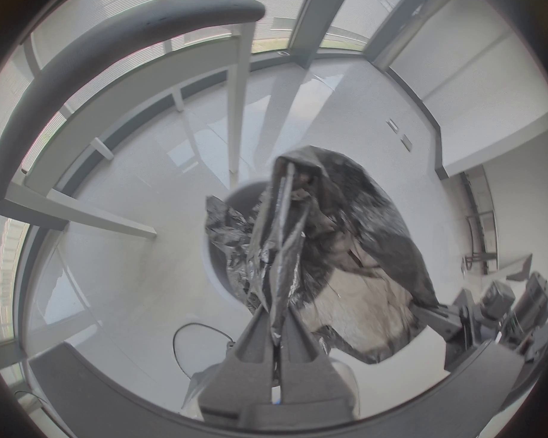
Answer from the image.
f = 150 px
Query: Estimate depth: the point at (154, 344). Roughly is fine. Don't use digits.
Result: thirteen inches
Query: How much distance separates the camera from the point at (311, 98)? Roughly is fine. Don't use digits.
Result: twenty-seven inches
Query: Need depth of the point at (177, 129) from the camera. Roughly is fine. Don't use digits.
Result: nineteen inches
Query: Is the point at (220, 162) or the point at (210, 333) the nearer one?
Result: the point at (210, 333)
